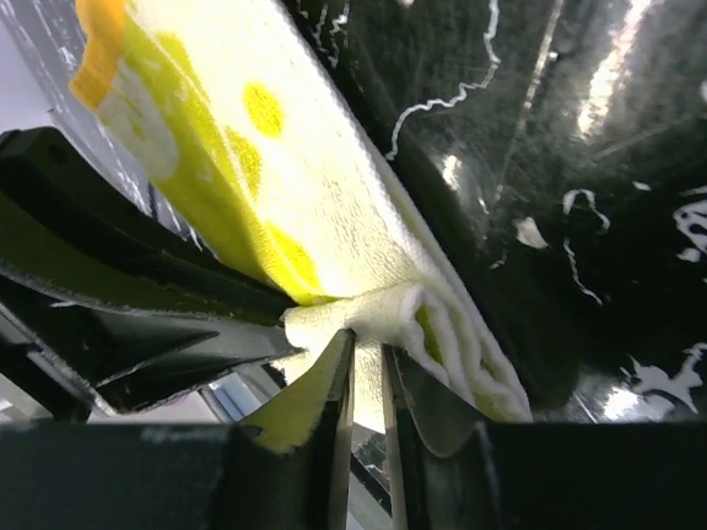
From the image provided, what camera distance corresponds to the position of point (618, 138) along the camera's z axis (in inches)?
2.65

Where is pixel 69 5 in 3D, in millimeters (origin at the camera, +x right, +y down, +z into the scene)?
(-154, -140, 267)

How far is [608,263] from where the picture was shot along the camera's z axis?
0.262ft

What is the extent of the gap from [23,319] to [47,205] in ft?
0.13

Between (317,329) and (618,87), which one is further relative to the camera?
(317,329)

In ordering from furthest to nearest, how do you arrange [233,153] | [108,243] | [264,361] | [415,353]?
[264,361], [108,243], [233,153], [415,353]

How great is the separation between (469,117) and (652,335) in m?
0.05

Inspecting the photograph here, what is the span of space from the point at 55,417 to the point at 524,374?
0.547 feet

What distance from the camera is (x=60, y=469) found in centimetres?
3.2

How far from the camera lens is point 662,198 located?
6.7cm

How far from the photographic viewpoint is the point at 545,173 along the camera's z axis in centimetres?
8.0

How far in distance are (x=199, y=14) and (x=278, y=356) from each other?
12.8 centimetres

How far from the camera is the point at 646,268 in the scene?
74 millimetres

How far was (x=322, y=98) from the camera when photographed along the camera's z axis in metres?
0.11

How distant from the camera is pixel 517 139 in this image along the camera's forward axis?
81 mm

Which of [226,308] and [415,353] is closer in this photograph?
[415,353]

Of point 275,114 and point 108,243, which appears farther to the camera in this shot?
point 108,243

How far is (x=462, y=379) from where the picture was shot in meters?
0.11

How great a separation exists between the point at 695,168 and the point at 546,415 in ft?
0.25

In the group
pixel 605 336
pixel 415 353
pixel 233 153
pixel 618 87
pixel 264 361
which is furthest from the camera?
pixel 264 361

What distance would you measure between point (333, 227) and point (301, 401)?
0.183 ft

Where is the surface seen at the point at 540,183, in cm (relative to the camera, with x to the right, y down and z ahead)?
(3.2, -1.4, 8.2)

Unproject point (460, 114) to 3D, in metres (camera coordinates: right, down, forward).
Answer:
(0.020, -0.028, 0.088)
